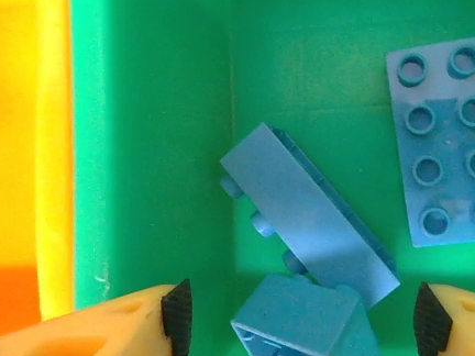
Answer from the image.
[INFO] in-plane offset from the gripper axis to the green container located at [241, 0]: left: 2.3 cm; up: 4.9 cm
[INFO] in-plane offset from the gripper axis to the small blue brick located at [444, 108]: right: 4.5 cm; up: 2.4 cm
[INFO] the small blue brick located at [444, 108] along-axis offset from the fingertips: 5.7 cm
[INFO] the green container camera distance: 16.8 cm
